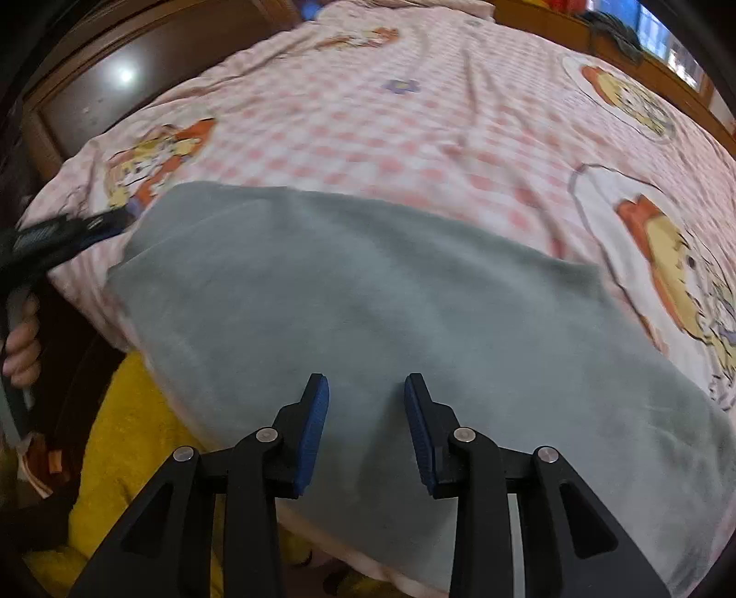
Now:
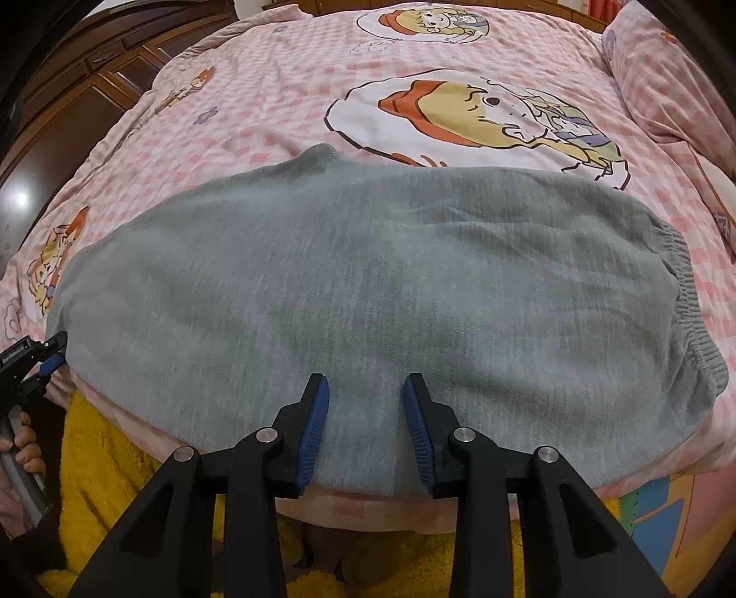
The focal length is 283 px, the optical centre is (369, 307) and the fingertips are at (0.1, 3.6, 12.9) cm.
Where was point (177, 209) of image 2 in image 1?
[413, 235]
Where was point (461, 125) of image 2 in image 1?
[675, 291]
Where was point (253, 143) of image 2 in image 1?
[498, 181]
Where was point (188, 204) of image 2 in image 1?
[433, 240]
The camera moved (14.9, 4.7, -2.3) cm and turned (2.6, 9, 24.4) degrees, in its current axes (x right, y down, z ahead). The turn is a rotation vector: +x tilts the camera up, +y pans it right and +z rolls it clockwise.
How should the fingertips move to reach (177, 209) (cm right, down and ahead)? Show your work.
Match in image 1: (413, 235)
Lens distortion: too large to triangulate
Depth by eye ≈ 19.8 cm
Right of the camera ≈ -17.0 cm
Down from the camera ≈ -8.7 cm
Offset = (right, down, depth) - fingertips = (-17.0, -8.7, 19.8) - (0.1, 3.6, 12.9) = (-17.1, -12.3, 6.9) cm
Would the fingertips close on that exact spot? no
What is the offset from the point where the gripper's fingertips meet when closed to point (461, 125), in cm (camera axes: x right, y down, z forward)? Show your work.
Match in image 1: (675, 291)
Lens distortion: too large to triangulate
Depth by eye ≈ 21.3 cm
Right of the camera ≈ 8.6 cm
Down from the camera ≈ -17.0 cm
Offset = (right, down, depth) - fingertips = (8.6, -17.0, 21.3) - (0.1, 3.6, 12.9) = (8.5, -20.6, 8.4) cm
Would the fingertips close on that exact spot? no
